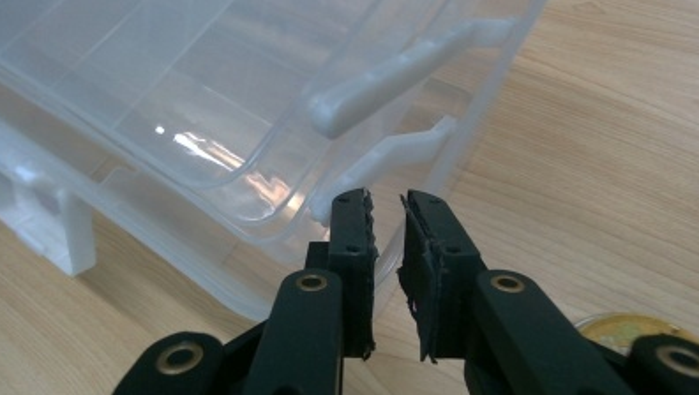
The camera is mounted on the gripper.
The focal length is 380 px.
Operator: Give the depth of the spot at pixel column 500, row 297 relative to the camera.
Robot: 68 mm.
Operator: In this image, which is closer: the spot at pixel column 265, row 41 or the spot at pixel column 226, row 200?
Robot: The spot at pixel column 226, row 200.
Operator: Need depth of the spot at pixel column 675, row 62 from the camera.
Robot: 243 mm.
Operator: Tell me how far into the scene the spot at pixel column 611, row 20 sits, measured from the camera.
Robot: 264 mm.
